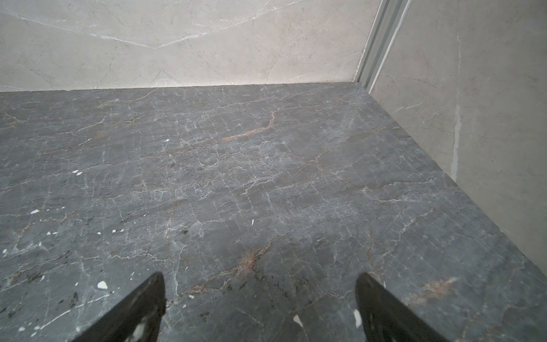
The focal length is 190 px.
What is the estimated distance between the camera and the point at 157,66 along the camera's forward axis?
0.385 metres

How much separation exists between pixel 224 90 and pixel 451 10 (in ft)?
1.230

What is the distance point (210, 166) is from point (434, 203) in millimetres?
271

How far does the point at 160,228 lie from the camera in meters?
0.191

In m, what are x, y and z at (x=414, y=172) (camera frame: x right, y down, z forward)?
(0.202, 0.002, 0.252)

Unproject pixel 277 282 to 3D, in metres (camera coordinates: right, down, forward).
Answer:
(0.014, 0.088, 0.164)

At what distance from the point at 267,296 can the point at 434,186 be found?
240 millimetres

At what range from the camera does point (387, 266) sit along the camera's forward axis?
0.572 ft

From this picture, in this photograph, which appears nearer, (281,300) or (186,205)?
(281,300)

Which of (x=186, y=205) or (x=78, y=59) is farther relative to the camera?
(x=78, y=59)

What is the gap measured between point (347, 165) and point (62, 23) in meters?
0.506

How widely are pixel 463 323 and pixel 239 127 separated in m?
0.303

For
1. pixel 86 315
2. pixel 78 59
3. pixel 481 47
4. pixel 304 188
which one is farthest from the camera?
pixel 78 59

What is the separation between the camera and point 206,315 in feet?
0.482

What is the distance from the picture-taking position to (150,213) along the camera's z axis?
7.92 inches

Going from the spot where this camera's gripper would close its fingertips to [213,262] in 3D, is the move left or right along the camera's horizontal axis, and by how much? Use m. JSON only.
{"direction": "left", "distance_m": 0.041}

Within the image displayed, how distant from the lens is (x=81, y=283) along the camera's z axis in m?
0.158

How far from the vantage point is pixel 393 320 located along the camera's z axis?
0.067 m

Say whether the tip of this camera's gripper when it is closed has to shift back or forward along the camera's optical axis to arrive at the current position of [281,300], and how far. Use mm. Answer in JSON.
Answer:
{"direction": "forward", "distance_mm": 61}

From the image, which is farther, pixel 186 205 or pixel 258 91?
pixel 258 91

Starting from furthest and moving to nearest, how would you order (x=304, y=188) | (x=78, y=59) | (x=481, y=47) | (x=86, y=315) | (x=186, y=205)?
(x=78, y=59)
(x=481, y=47)
(x=304, y=188)
(x=186, y=205)
(x=86, y=315)

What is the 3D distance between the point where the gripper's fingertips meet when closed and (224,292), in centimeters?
8.1

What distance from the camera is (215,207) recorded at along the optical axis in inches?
8.20

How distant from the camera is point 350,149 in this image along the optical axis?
27.8 centimetres

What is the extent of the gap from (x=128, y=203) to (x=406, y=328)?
0.241 metres

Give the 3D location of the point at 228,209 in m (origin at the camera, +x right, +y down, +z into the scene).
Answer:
(-0.036, 0.039, 0.207)

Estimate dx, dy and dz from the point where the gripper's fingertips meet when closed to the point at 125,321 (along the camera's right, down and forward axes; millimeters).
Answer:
(-46, -2, -28)
